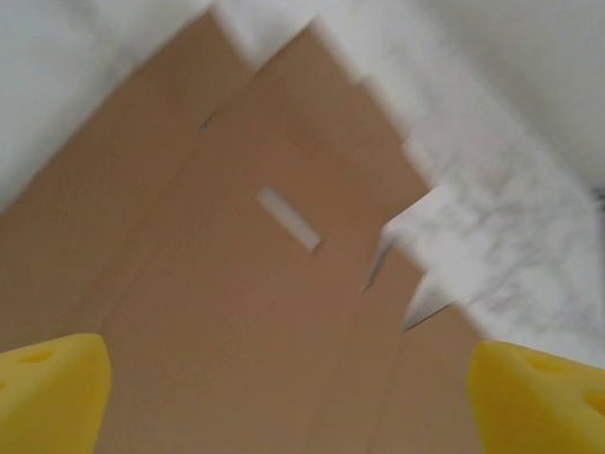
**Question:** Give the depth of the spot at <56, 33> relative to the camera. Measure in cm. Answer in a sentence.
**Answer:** Seen from the camera, the spot at <56, 33> lies at a depth of 20.9 cm.

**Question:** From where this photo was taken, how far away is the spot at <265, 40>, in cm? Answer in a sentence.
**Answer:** Seen from the camera, the spot at <265, 40> lies at a depth of 30.2 cm.

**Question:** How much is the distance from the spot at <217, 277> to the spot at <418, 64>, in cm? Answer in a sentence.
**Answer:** Measured point to point, the spot at <217, 277> and the spot at <418, 64> are 30.5 cm apart.

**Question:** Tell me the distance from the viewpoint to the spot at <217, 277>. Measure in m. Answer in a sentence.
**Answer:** The distance between the lens and the spot at <217, 277> is 0.245 m.

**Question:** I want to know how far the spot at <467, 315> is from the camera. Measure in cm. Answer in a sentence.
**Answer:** The estimated depth of the spot at <467, 315> from the camera is 38.2 cm.

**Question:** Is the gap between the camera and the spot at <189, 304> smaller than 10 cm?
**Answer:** No.

